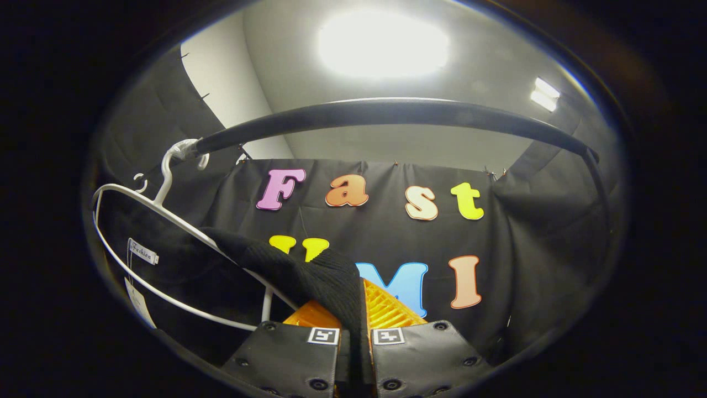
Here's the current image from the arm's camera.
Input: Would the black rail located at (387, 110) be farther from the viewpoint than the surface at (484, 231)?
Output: No
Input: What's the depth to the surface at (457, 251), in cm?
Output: ~65.9 cm
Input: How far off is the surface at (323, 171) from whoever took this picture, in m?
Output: ~1.055 m
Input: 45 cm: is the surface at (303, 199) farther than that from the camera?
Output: Yes
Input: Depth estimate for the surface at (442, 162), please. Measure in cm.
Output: ~252.0 cm
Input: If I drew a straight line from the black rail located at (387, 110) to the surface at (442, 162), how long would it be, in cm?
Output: ~288.2 cm
